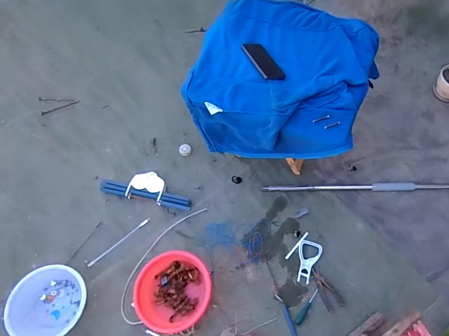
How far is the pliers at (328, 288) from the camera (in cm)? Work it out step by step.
Edge pixels: (312, 270), (333, 309)
Physical span parallel to the image plane ≈ 16.6 cm
Apparent span = √((333 - 312)² + (309 - 270)²) = 44 px
Focal length ≈ 310 px
Depth = focal length · physical span / apparent span = 310 · 16.6 / 44 = 117.0 cm
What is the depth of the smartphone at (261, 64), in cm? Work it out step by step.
Edge pixels: (248, 43), (277, 80)
Physical span parallel to the image plane ≈ 14.4 cm
Apparent span = √((277 - 248)² + (80 - 43)²) = 47 px
Depth = focal length · physical span / apparent span = 310 · 14.4 / 47 = 95.0 cm
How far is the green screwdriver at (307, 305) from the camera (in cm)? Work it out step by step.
Edge pixels: (318, 289), (295, 324)
Physical span parallel to the image plane ≈ 15.3 cm
Apparent span = √((318 - 295)² + (324 - 289)²) = 42 px
Depth = focal length · physical span / apparent span = 310 · 15.3 / 42 = 112.9 cm
